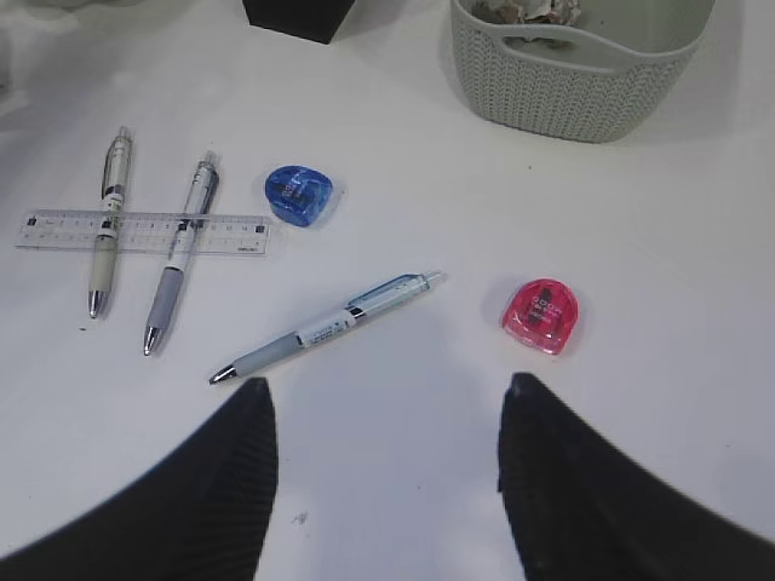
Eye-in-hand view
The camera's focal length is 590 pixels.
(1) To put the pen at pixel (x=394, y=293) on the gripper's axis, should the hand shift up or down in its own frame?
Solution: down
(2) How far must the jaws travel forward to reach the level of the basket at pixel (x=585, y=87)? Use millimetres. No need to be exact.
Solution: 262 millimetres
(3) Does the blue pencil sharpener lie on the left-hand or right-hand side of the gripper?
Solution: left
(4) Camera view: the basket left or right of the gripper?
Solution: right
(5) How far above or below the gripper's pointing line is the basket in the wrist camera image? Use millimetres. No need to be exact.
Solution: 24 millimetres up
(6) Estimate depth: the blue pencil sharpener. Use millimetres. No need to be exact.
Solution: 385 millimetres
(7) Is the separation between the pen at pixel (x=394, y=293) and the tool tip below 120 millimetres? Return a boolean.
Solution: false
